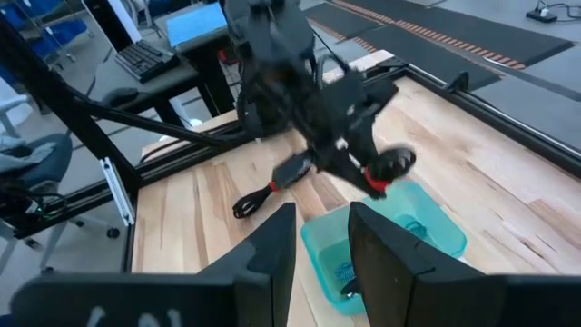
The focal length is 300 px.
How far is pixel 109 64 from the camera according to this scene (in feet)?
4.238

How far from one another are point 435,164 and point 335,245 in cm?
23.9

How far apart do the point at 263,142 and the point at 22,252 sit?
2.248 meters

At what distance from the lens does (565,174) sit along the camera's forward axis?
45.1 centimetres

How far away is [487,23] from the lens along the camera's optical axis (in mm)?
2633

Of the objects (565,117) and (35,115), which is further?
(35,115)

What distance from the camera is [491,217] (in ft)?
1.414

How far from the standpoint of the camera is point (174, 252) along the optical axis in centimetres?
53.4

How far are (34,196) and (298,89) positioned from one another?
28.84 inches

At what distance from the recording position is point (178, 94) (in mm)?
1000

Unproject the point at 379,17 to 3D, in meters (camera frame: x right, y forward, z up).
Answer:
(0.978, 3.315, 1.675)

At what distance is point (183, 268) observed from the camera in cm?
50.2

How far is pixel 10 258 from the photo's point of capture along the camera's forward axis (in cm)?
194.2

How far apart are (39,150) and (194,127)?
1.464m

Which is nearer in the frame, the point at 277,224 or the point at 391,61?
the point at 277,224

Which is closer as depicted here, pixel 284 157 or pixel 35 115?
pixel 284 157

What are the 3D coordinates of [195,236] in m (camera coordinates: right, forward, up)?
(-0.185, 0.548, -0.135)

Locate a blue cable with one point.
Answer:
[417, 225]
